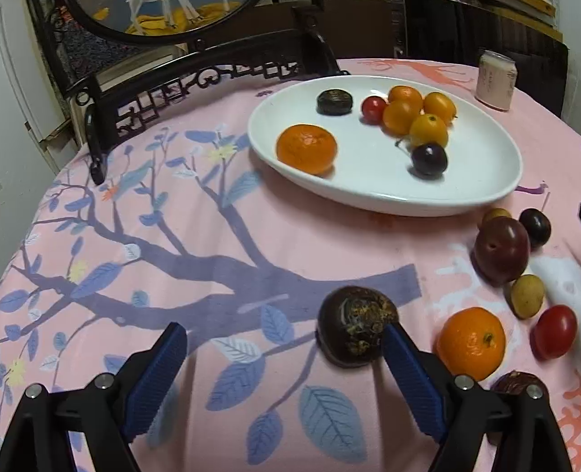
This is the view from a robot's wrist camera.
(1) How much distance separates the camera from the white oval plate at [373, 180]? (Unit: metres)
Solution: 0.205 m
(2) Compute the depth of the plum at [502, 248] in camera coordinates. (Unit: metres)
Solution: 0.125 m
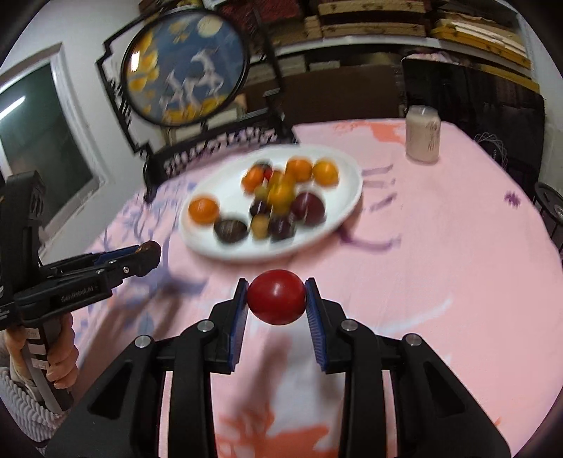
(3) How much distance separates the camera from the brown fruit at [149, 248]? (Unit: metres)
Solution: 0.170 m
(4) Compute the depth of the pale jar at [422, 134] in camera coordinates. (Unit: metres)
Solution: 0.270 m
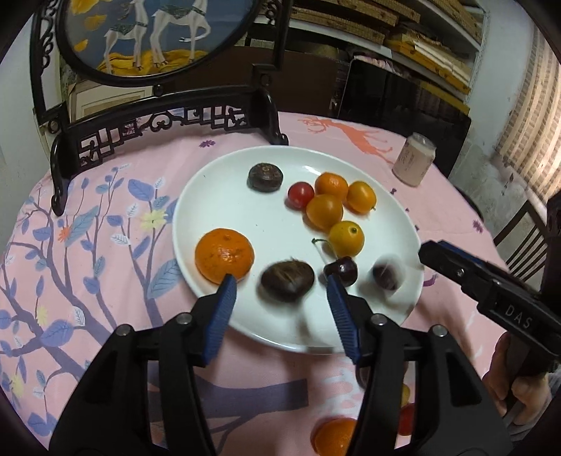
(5) How much distance separates the camera from the round white ceramic plate at [224, 196]? (Unit: metres)
Solution: 0.230 m
(6) Compute the depth of the brown chestnut at [288, 281] in camera coordinates. (Unit: metres)
Solution: 0.154 m
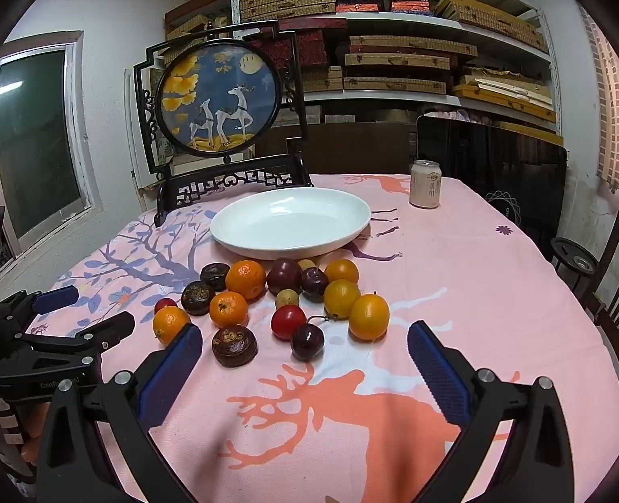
(7) How much distance separates the camera from the can at [426, 184]? (Unit: metres)
Solution: 0.432 m
(8) Compute the depth of the fruits at [285, 300] in camera coordinates. (Unit: metres)
Solution: 0.236 m
